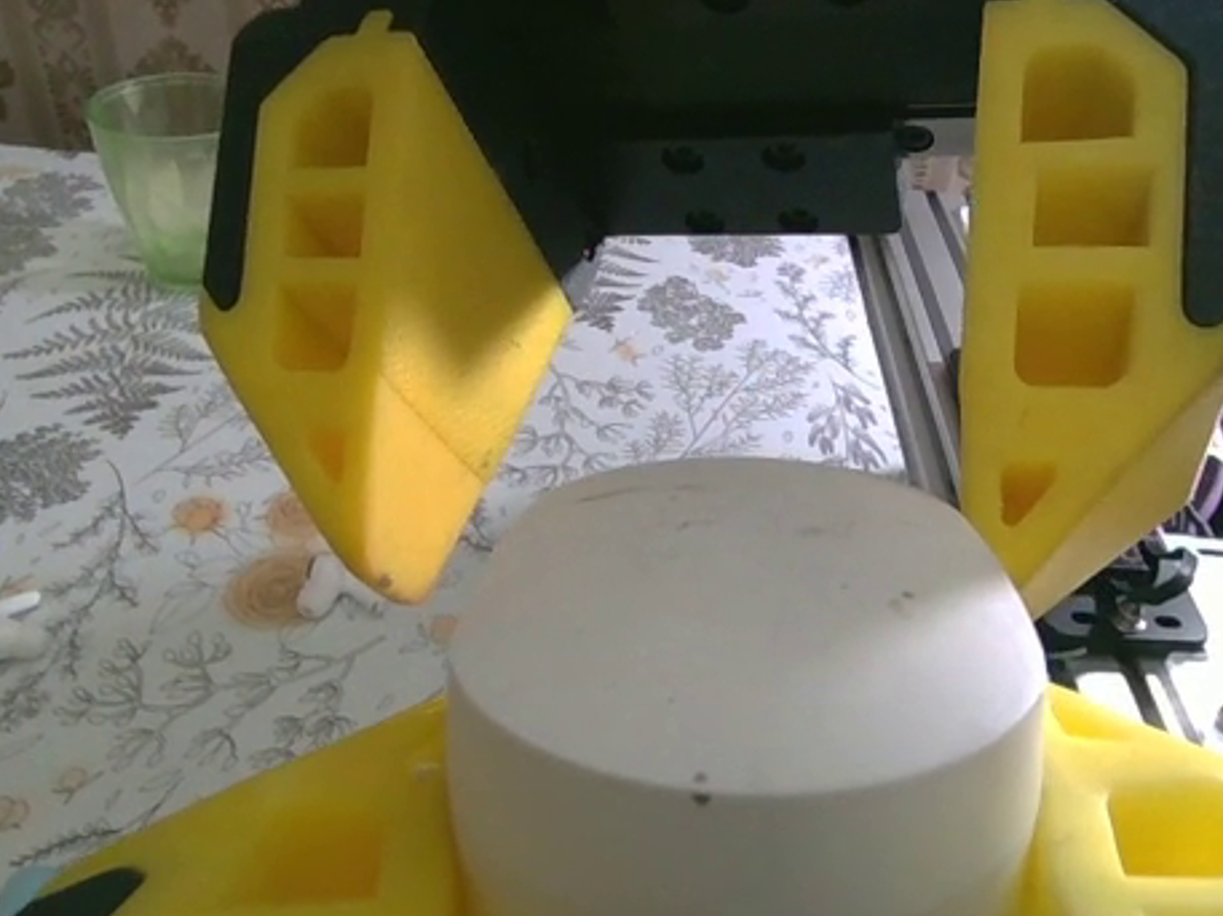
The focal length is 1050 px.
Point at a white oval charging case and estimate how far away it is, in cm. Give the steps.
Position in the image: (745, 711)
Endpoints: (448, 731), (1039, 731)
Size in the image = 1039 - 448 = 591 px
True size ≈ 3.5 cm
Depth = focal length * true size / size in the image = 1050 * 3.5 / 591 = 6.2 cm
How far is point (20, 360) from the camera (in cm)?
47.7
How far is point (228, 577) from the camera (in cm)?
39.0
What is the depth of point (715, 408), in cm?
51.0
